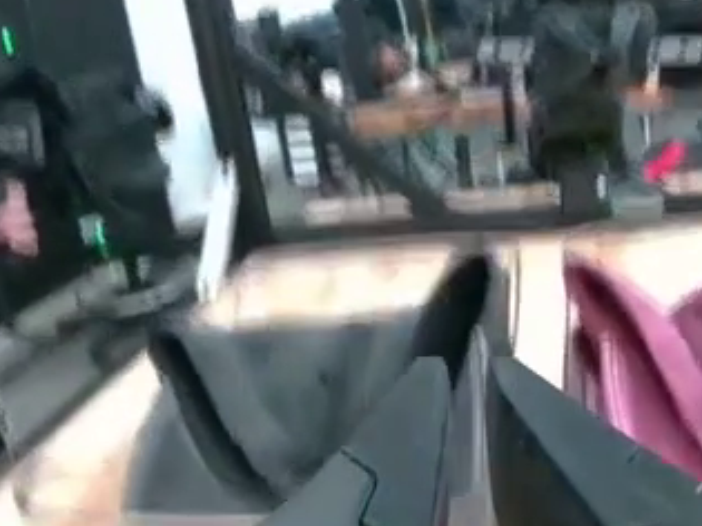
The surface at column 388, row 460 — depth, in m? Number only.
0.072
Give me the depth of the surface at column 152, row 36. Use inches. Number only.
144.3
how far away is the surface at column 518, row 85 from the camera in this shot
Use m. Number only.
0.581
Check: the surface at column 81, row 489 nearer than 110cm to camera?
yes
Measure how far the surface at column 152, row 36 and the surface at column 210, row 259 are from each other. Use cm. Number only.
320.5
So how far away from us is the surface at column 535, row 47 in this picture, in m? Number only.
0.547
